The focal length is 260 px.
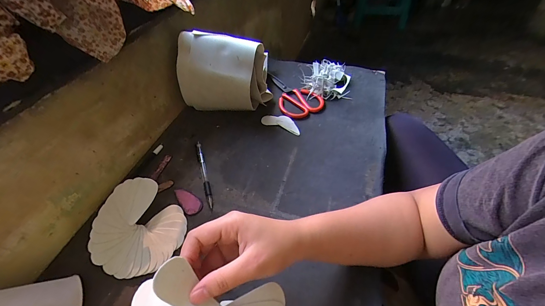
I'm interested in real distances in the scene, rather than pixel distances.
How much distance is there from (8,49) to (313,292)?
439 millimetres

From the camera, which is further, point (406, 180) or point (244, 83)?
point (406, 180)

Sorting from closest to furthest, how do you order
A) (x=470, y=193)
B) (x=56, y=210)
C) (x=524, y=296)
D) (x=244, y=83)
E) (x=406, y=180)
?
(x=524, y=296) < (x=470, y=193) < (x=56, y=210) < (x=244, y=83) < (x=406, y=180)

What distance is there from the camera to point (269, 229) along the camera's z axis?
0.245 m

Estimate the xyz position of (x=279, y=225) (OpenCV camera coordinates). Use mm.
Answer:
(7, 71, 256)

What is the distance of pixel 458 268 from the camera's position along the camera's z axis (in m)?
0.274

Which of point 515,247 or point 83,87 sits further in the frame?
point 83,87

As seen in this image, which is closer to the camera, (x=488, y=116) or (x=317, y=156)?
(x=317, y=156)

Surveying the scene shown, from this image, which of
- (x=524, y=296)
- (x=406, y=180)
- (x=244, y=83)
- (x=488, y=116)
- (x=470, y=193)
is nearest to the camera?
(x=524, y=296)

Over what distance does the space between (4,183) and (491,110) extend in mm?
1726

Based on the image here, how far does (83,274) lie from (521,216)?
510 mm

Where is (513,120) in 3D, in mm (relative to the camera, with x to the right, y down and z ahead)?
(1145, -153, 1229)

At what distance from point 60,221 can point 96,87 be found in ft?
0.689

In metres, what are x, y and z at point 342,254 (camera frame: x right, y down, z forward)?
(0.077, 0.112, 0.285)

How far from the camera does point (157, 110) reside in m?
0.536

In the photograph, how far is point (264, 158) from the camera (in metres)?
0.494

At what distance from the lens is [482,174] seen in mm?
271

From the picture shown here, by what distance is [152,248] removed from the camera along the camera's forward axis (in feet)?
1.229

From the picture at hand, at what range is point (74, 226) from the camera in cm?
40.6

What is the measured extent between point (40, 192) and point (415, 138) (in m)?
0.651

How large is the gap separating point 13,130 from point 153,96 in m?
0.235

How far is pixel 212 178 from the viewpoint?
46.6 centimetres

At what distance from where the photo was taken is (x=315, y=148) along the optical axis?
0.506m
